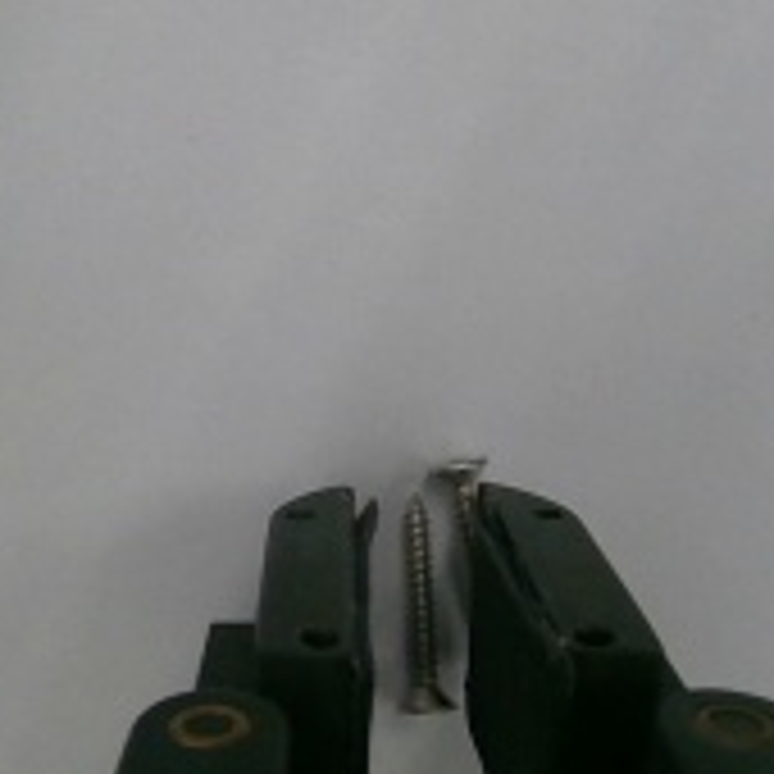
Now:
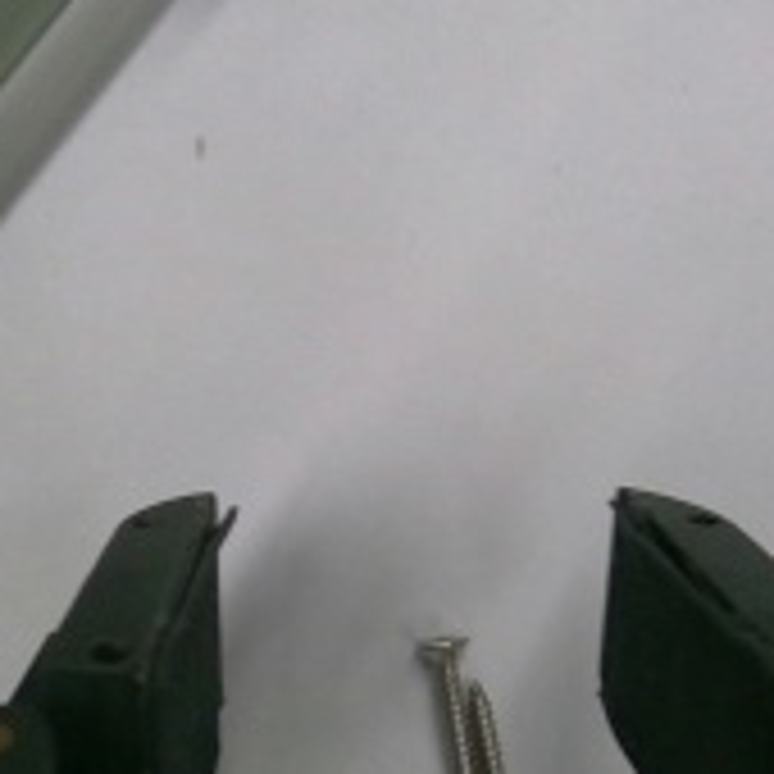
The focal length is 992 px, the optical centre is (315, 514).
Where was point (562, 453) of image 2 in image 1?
[577, 244]
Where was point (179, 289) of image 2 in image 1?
[116, 74]
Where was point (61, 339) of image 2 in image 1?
out of view
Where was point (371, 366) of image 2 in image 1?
[351, 155]
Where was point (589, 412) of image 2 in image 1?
[606, 194]
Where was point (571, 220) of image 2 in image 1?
out of view
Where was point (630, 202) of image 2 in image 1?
out of view
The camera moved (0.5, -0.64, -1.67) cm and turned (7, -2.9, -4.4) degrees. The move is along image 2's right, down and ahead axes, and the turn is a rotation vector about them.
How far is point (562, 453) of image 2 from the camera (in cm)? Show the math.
Match in image 1: (577, 244)
Lens distortion: small
Corrected for the turn = (577, 244) rotated by (-7, 2.9, 4.4) degrees = (640, 390)
Shift in x = 640 - 562 = 78 px
Pixels from centre = 640 - 315 = 325 px
Depth = (focal length * move right - pixels from centre * move ahead) / shift = (992 * 0.5 - 325 * (-1.67)) / 78 = (496 - (-542.75)) / 78 = 1038.75 / 78 = 13.3 cm
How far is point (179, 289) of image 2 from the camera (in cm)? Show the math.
Match in image 1: (116, 74)
Lens distortion: small
Corrected for the turn = (116, 74) rotated by (-7, 2.9, 4.4) degrees = (203, 204)
Shift in y = 204 - 289 = -85 px
Pixels from centre = 204 - 514 = -310 px
Depth = (focal length * move down - pixels from centre * move ahead) / shift = (992 * (-0.64) - (-310) * (-1.67)) / (-85) = (-634.88 - 517.7) / (-85) = -1152.58 / (-85) = 13.6 cm
